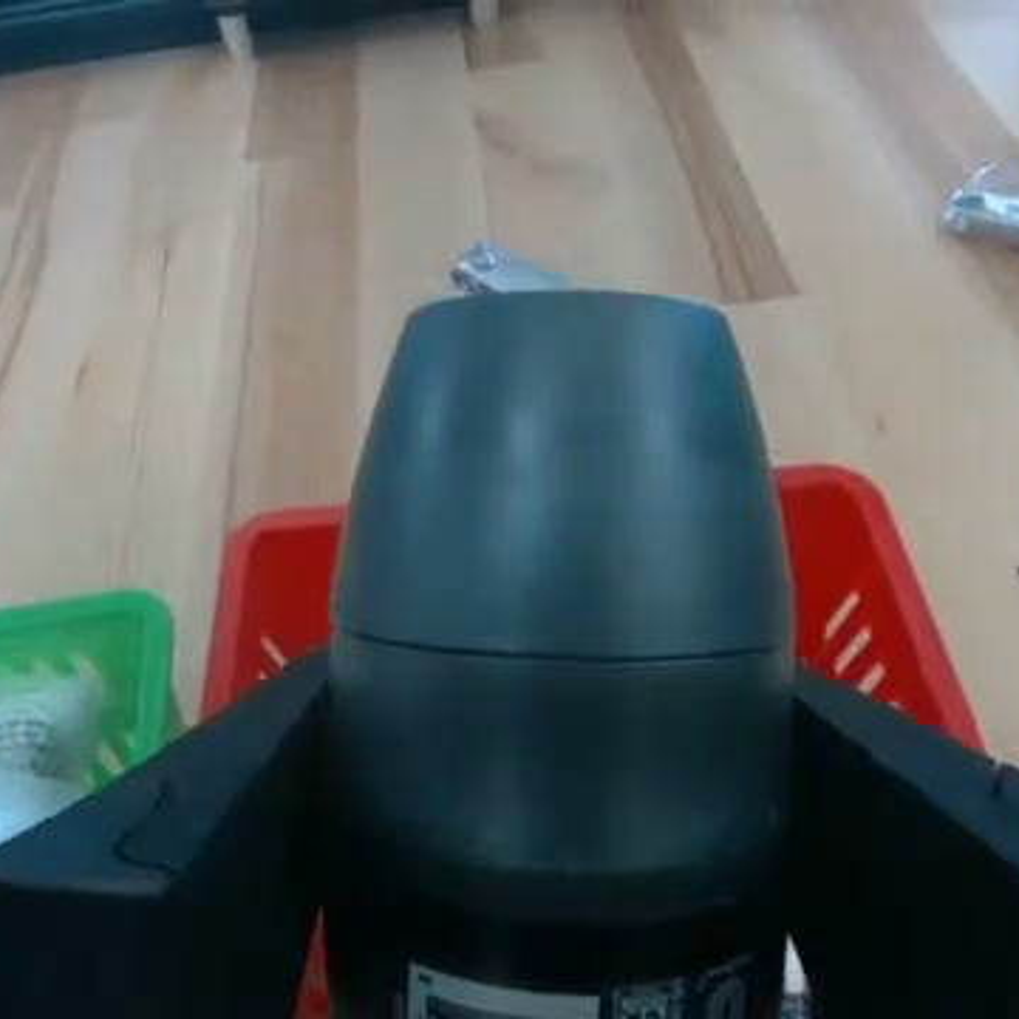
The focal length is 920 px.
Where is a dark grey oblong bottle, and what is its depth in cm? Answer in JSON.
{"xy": [561, 578], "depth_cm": 7.7}
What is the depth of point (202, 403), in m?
0.270
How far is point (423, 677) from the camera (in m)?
0.079
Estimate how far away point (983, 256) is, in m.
0.271
